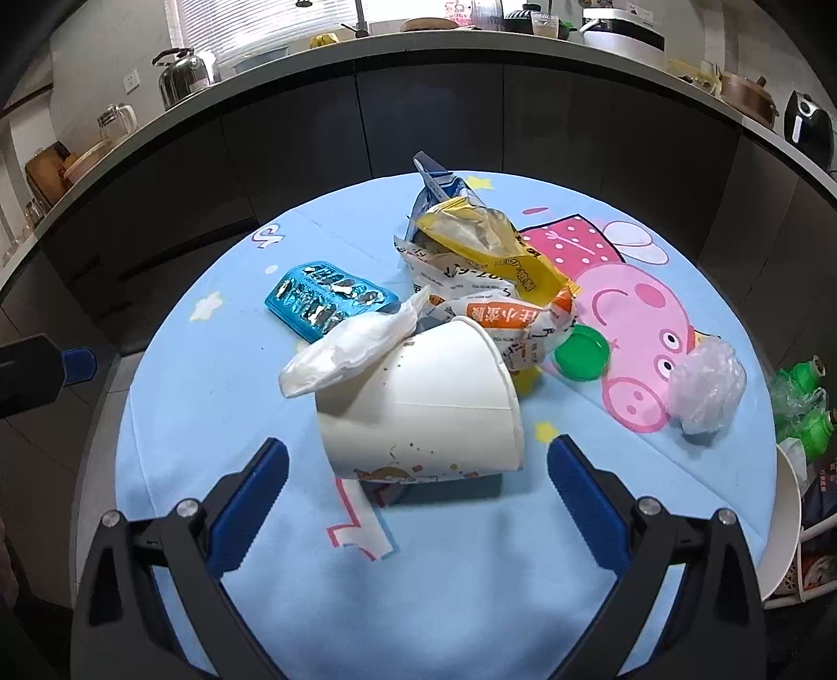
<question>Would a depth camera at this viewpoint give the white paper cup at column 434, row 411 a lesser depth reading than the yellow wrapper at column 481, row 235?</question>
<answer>Yes</answer>
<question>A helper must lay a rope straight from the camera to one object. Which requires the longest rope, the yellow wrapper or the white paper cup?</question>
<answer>The yellow wrapper</answer>
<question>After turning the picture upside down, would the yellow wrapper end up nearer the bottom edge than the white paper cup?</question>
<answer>Yes</answer>
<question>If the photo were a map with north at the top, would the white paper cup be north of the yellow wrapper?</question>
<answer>No</answer>
